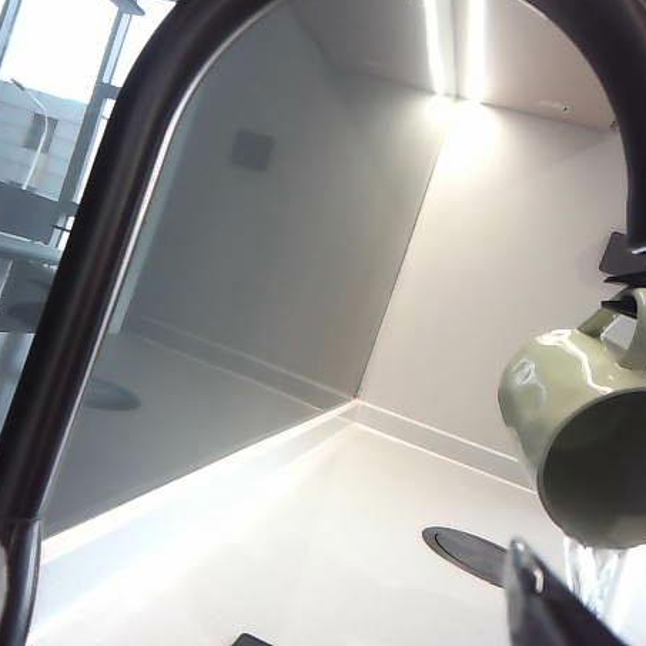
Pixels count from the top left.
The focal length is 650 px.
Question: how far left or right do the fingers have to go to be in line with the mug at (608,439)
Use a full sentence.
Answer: The side offset from the fingertips to the mug at (608,439) works out to 17.6 cm right.

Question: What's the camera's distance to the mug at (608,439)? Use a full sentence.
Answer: In camera coordinates, the mug at (608,439) has a depth of 37.3 cm.

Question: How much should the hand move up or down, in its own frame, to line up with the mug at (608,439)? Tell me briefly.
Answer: The gripper should go 16.9 cm down.

